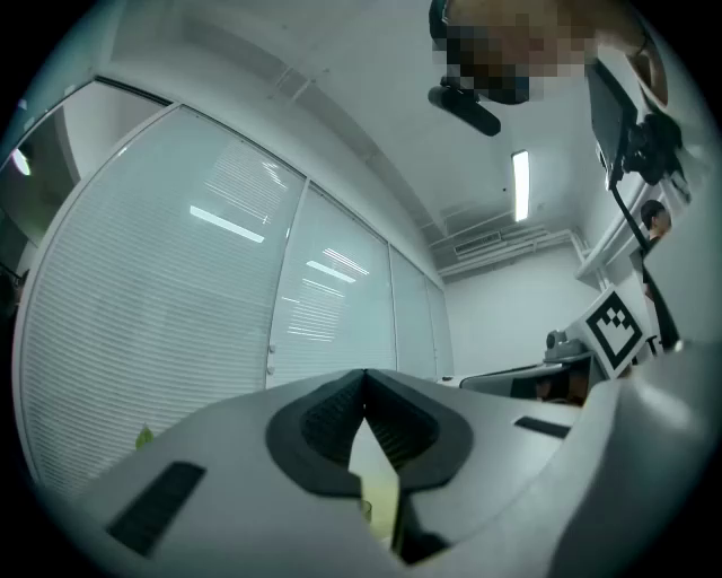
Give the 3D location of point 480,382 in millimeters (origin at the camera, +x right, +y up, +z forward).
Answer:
(118, -96, 137)

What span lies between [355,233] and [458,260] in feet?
7.154

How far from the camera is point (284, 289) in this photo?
76.1cm

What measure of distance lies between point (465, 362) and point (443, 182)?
2696mm

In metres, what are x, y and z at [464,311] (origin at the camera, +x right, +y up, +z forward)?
(1.752, -0.431, 2.644)

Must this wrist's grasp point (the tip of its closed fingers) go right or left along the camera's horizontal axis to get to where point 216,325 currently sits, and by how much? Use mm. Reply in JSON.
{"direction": "left", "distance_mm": 536}

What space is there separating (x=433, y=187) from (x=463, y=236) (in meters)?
1.133

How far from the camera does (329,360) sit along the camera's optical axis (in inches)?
33.33

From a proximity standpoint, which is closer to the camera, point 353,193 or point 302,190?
point 302,190

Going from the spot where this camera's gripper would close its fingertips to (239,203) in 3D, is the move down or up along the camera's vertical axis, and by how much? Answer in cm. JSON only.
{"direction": "up", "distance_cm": 43.2}

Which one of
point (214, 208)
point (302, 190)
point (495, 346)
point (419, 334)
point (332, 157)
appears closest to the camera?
point (214, 208)

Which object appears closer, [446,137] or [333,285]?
[333,285]

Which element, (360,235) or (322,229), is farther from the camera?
(360,235)

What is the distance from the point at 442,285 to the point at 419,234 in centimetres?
104.4

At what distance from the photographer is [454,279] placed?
290.2cm

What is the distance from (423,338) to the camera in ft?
5.758

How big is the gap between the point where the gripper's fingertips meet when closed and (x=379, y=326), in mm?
1157

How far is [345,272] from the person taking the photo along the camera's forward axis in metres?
1.108

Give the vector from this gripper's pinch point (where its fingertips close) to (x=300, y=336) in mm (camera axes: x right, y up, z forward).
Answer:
(-295, -189, 653)

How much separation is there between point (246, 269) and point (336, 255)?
1.851ft

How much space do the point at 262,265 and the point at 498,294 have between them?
3.179 m

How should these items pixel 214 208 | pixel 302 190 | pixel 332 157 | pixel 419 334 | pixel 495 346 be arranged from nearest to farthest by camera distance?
pixel 214 208
pixel 302 190
pixel 332 157
pixel 419 334
pixel 495 346

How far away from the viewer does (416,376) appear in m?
1.448

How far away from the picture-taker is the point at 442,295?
2809 mm

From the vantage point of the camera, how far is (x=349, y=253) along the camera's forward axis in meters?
1.178

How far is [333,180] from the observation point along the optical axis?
1.216 meters

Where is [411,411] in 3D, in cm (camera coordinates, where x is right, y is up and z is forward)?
(2.2, -5.5, 6.3)
